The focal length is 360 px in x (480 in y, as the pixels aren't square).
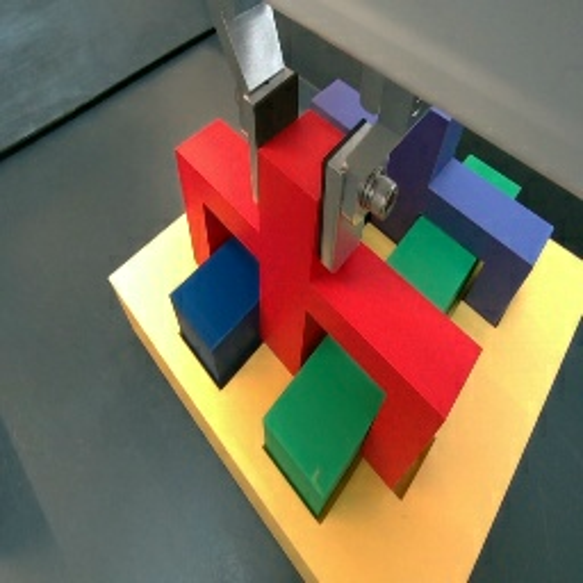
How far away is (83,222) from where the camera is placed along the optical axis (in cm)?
32.3

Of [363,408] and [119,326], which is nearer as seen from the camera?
[363,408]

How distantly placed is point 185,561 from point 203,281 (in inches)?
4.89

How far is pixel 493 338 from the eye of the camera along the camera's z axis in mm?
211

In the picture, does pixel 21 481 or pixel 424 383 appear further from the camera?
pixel 21 481

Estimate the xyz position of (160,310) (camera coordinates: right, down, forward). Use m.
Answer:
(-0.077, 0.009, 0.218)

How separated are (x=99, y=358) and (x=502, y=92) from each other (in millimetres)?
276

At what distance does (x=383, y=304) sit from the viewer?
0.459 feet

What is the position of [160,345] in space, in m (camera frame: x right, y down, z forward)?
(-0.073, 0.024, 0.208)

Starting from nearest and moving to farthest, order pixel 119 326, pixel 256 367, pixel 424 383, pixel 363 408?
pixel 424 383
pixel 363 408
pixel 256 367
pixel 119 326

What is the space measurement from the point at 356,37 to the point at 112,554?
0.236 meters

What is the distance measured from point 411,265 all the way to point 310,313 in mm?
77

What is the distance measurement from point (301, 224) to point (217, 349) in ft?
0.239

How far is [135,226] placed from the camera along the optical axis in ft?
1.053

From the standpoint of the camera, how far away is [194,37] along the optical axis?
0.454m

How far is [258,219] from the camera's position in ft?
0.524

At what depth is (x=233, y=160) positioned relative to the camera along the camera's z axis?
0.586 feet

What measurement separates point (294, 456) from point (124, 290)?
139 mm

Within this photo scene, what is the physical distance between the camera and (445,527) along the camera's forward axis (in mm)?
165

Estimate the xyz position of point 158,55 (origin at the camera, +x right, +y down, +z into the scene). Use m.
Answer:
(-0.155, -0.215, 0.430)

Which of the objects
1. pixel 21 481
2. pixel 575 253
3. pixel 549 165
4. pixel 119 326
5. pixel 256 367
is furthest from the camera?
pixel 575 253

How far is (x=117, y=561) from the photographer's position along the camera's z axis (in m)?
0.206
